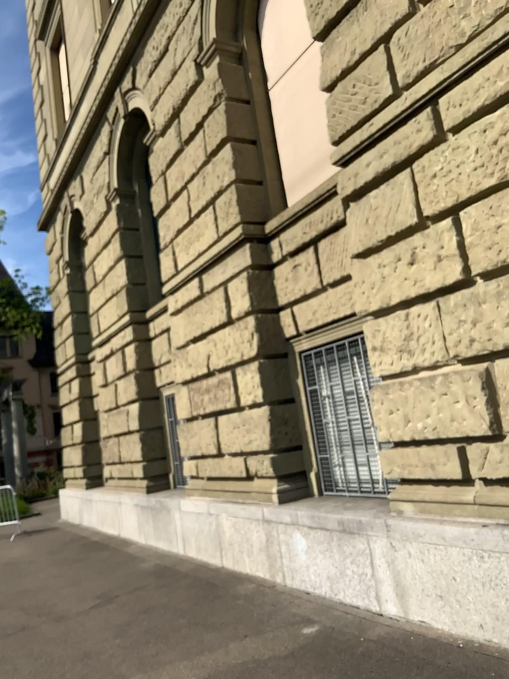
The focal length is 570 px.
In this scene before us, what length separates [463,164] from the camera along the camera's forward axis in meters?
3.74

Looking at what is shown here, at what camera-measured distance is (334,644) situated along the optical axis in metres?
3.93

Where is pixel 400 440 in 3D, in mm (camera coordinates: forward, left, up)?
(4273, -1097, -807)

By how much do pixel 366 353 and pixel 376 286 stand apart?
1.81 ft

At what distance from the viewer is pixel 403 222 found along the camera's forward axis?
423cm

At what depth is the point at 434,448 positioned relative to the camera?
4.00 metres

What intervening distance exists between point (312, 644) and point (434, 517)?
122 cm

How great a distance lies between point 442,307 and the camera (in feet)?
13.0

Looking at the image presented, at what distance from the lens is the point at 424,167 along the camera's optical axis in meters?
4.05

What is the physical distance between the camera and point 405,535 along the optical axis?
4.16 m

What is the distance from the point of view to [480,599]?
347cm

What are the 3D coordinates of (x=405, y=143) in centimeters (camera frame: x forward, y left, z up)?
(422, -112, 139)

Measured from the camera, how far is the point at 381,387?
14.7 ft

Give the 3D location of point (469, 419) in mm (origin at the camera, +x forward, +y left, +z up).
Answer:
(3740, -1411, -567)
